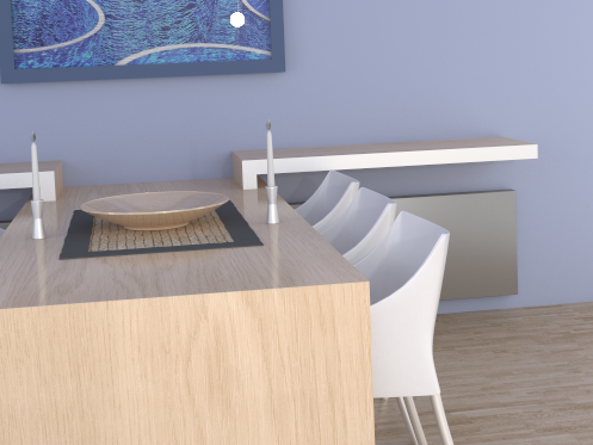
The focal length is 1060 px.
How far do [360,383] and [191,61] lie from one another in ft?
7.94

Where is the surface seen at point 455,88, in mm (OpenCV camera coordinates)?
(753, -634, 4978)

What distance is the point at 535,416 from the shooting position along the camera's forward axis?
3699mm

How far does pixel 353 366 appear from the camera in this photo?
2641 millimetres

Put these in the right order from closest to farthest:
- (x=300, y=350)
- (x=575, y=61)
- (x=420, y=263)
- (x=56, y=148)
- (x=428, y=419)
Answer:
(x=300, y=350), (x=420, y=263), (x=428, y=419), (x=56, y=148), (x=575, y=61)

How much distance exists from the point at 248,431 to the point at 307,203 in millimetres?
1859

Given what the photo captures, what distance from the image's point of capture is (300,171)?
446cm

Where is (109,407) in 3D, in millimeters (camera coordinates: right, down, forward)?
(-445, 437, 2564)

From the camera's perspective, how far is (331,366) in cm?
263

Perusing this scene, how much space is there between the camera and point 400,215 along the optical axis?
322cm

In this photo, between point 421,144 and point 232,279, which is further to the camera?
point 421,144

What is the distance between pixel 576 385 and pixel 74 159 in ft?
7.73

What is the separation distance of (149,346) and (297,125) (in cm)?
247

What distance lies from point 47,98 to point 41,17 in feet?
1.19

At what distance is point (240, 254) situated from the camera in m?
3.02

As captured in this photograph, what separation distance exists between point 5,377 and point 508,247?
3060mm

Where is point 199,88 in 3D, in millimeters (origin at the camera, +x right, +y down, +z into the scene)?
(-440, -609, 4796)

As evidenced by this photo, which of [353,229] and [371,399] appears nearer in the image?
[371,399]

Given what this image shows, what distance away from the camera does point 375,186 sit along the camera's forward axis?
16.4 ft

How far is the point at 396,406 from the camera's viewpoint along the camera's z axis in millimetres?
3867

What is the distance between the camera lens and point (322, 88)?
4.88m

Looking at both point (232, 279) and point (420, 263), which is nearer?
point (232, 279)

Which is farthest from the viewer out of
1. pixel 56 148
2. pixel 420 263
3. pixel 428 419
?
pixel 56 148
